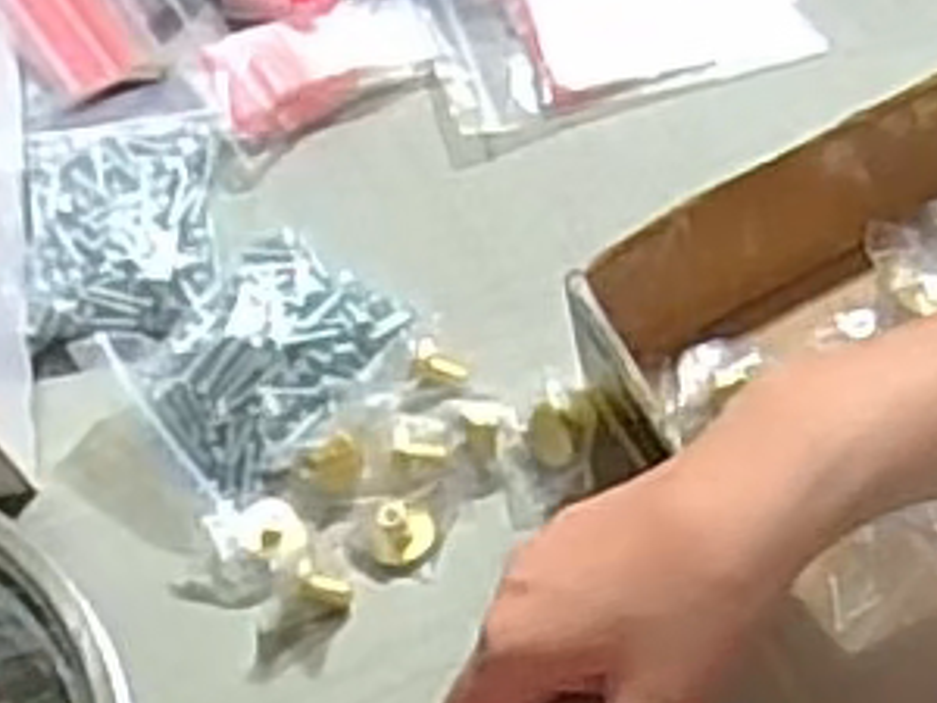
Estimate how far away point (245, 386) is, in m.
0.636
